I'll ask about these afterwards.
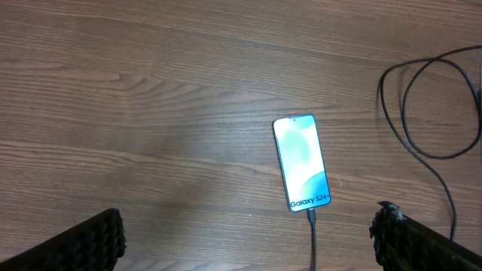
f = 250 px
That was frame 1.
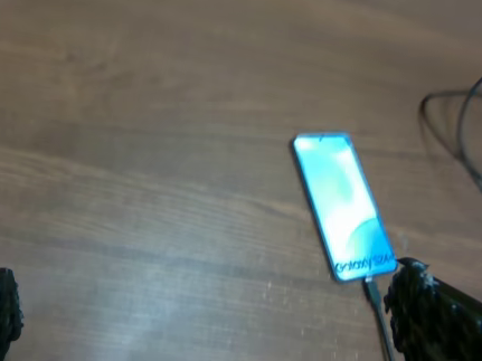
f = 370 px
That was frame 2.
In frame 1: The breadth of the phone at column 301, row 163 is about 3 inches.
